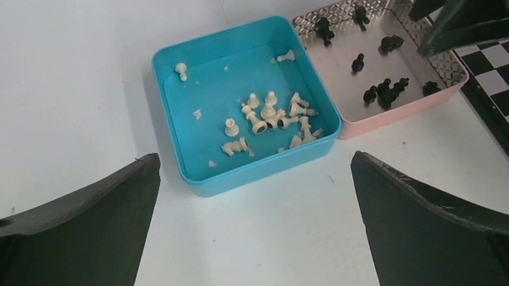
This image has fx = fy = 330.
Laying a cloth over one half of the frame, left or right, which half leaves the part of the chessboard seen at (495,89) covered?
right
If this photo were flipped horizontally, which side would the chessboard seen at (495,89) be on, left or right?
left
